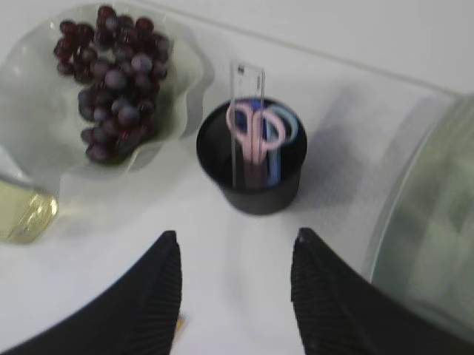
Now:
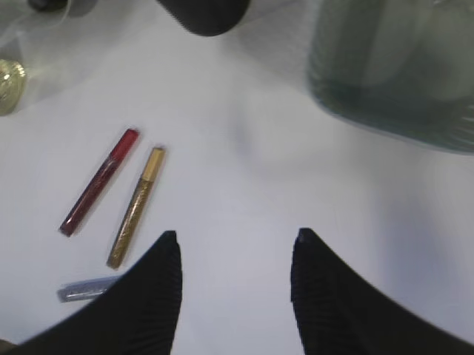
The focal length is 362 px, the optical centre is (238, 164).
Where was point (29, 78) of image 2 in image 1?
[60, 215]
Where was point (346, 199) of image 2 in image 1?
out of view
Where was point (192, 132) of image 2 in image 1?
[215, 311]
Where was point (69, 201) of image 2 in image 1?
out of view
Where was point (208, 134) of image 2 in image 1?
[232, 318]
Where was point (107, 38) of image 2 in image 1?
[151, 195]
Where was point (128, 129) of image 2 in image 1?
hidden
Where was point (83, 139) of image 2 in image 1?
[93, 292]
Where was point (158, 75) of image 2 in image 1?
[193, 242]
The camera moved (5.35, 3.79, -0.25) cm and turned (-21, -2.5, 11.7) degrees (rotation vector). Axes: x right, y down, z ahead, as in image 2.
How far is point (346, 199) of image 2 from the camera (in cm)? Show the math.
In image 1: out of view, so can't triangulate
Depth ≈ 32.9 cm
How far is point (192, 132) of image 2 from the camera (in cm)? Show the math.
In image 1: (215, 311)
Lens distortion: small
With the camera's turn undone = (215, 311) rotated by (21, 2.5, -11.7) degrees = (247, 172)
Shift in x = 247 − 192 = 55 px
Pixels from centre = 247 − 238 = 9 px
Depth = (focal length × move right − pixels from centre × move ahead) ÷ shift = (362 × 5.35 − 9 × (-0.25)) ÷ 55 = (1936.7 − (-2.25)) ÷ 55 = 1938.95 ÷ 55 = 35.3 cm
